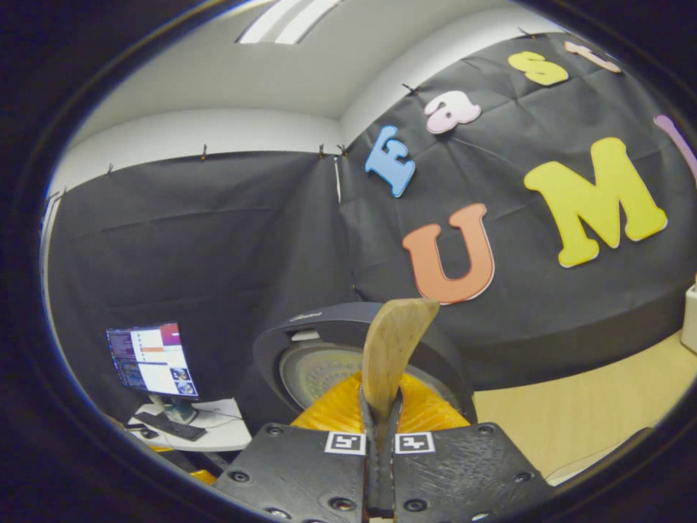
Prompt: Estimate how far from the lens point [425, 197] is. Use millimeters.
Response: Roughly 865 millimeters.

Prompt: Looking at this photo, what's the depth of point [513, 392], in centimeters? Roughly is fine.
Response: Roughly 45 centimeters.

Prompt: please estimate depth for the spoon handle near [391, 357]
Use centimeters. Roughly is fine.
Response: Roughly 10 centimeters.

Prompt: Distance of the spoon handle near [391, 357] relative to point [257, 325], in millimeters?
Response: Roughly 1022 millimeters.

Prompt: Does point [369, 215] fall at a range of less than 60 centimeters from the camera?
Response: No.

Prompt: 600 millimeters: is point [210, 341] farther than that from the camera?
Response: Yes.

